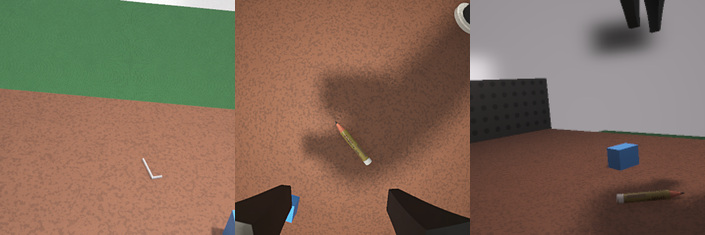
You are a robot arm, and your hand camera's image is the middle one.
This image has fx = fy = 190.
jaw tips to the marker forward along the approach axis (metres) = 0.271
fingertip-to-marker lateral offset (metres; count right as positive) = 0.026
